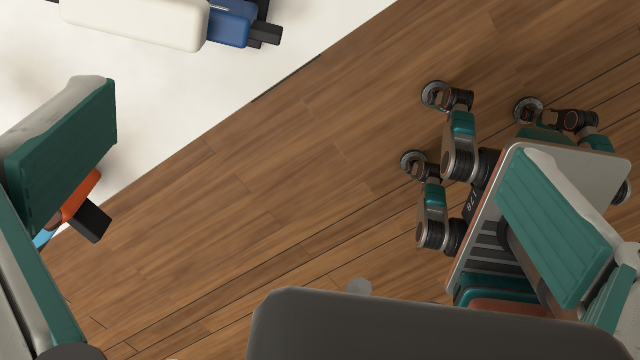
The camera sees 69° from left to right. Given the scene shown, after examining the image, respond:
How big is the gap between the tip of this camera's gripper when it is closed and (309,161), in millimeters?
1514

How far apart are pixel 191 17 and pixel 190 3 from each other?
0.57 inches

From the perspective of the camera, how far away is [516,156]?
171 mm

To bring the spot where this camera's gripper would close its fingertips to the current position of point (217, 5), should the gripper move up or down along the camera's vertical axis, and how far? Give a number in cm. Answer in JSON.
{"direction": "up", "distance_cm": 18.3}

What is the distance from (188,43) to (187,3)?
0.04 meters

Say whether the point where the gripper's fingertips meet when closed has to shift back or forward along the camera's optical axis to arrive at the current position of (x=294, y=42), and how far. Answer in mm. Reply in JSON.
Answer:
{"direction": "forward", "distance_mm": 444}

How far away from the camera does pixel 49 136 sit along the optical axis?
121 millimetres

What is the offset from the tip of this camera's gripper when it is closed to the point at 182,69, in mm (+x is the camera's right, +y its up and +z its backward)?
(-185, 136, -460)

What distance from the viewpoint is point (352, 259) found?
6.338 ft

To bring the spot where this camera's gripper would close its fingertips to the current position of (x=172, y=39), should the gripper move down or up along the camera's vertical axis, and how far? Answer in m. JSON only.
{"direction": "up", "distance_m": 0.133}

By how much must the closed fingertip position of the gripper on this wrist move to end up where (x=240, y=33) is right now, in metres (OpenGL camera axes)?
(-0.088, 0.149, -0.347)

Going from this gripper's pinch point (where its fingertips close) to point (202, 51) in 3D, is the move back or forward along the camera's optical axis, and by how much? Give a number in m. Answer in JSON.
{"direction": "forward", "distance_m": 0.448}

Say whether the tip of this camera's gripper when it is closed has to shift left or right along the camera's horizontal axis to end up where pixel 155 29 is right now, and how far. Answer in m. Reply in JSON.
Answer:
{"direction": "left", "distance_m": 0.169}

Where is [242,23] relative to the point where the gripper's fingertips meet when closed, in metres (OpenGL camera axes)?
(-0.085, 0.158, -0.342)

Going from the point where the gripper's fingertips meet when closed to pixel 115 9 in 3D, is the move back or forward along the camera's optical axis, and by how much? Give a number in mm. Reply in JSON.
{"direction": "forward", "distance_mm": 300}

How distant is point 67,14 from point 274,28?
216 millimetres

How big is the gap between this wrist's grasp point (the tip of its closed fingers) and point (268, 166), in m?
1.53

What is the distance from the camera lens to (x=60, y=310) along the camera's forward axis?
0.08 metres

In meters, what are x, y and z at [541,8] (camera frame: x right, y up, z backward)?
(0.672, 0.520, -1.419)

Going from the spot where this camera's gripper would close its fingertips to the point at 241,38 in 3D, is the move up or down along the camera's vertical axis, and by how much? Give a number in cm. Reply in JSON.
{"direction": "up", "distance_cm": 14.4}
